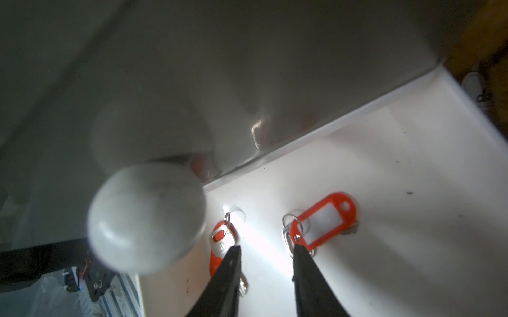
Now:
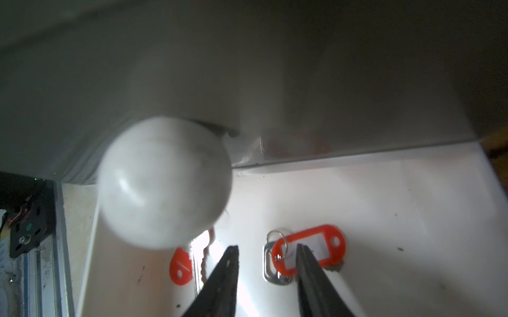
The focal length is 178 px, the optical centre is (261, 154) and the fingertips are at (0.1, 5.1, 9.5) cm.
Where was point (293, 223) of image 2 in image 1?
[304, 201]
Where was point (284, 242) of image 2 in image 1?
[298, 222]
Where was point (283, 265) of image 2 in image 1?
[304, 241]
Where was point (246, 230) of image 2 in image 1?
[264, 222]
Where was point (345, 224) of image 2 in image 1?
[350, 186]
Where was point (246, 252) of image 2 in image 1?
[268, 241]
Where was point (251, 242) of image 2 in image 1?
[270, 231]
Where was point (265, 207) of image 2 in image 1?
[274, 195]
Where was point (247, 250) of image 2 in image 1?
[269, 238]
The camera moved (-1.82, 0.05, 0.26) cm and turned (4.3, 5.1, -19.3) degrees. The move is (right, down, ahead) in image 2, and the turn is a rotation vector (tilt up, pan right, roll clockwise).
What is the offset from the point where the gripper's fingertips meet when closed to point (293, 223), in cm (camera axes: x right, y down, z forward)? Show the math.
Match in image 1: (304, 201)
Lens distortion: small
Without the rotation = (304, 201) rotated by (-4.3, -5.1, 19.3) degrees = (268, 224)
Shift in x = 268 − 293 = -25 px
Pixels from centre = 268 − 261 = 7 px
Depth = (focal length × move right − pixels from centre × move ahead) ÷ shift = (178 × (-1.82) − 7 × 0.26) ÷ (-25) = (-323.96 − 1.82) ÷ (-25) = -325.78 ÷ (-25) = 13.0 cm
Right of the camera ≈ 2.3 cm
Down from the camera ≈ 4.7 cm
From the fingertips = (right, down, depth) − fingertips = (2.3, 4.7, 13.0) − (0.1, 5.1, 9.5) = (2.2, -0.4, 3.5) cm
Is that point where the fingertips would close? no
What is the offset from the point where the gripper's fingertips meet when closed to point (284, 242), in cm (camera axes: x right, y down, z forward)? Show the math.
Match in image 1: (298, 222)
Lens distortion: small
Without the rotation = (298, 222) rotated by (-4.3, -5.1, 19.3) degrees = (256, 243)
Shift in x = 256 − 284 = -28 px
Pixels from centre = 256 − 261 = -5 px
Depth = (focal length × move right − pixels from centre × move ahead) ÷ shift = (178 × (-1.82) − (-5) × 0.26) ÷ (-28) = (-323.96 − (-1.3)) ÷ (-28) = -322.66 ÷ (-28) = 11.5 cm
Right of the camera ≈ 1.5 cm
Down from the camera ≈ 5.3 cm
From the fingertips = (right, down, depth) − fingertips = (1.5, 5.3, 11.5) − (0.1, 5.1, 9.5) = (1.4, 0.2, 2.0) cm
Is that point where the fingertips would close? no
